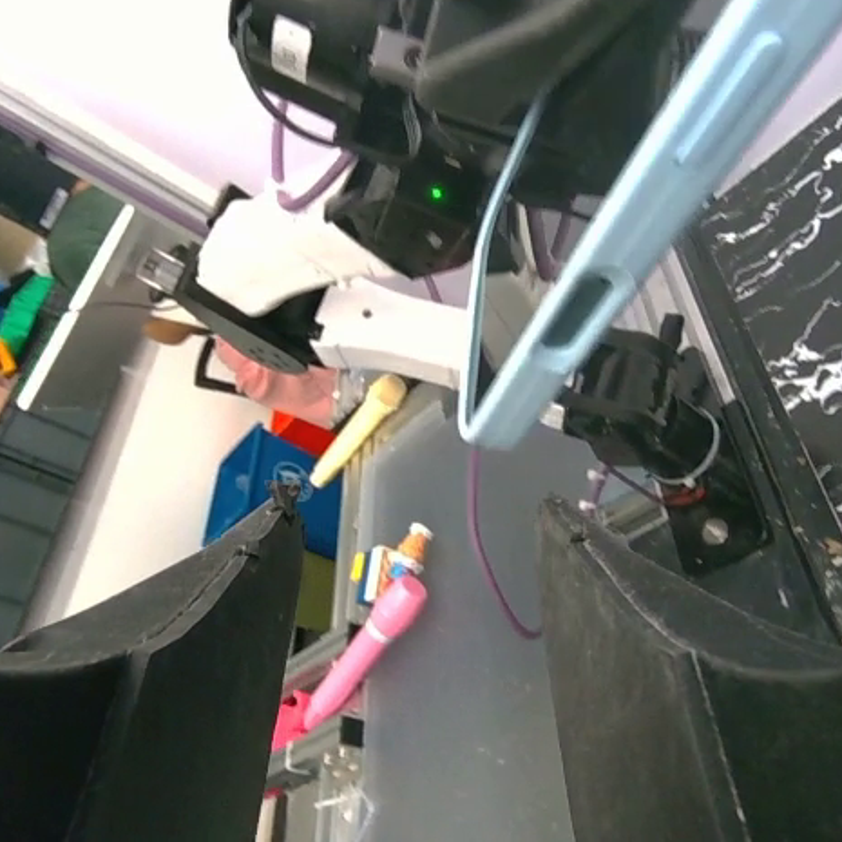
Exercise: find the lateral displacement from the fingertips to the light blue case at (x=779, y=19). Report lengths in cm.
3.8 cm right to line up with the light blue case at (x=779, y=19).
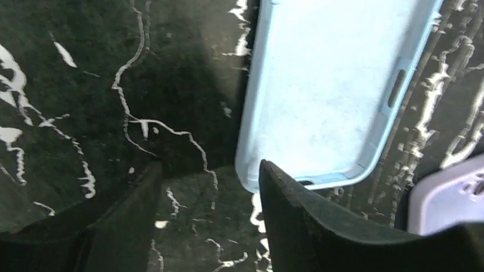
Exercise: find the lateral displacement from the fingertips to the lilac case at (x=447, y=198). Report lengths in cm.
16.5 cm right to line up with the lilac case at (x=447, y=198).
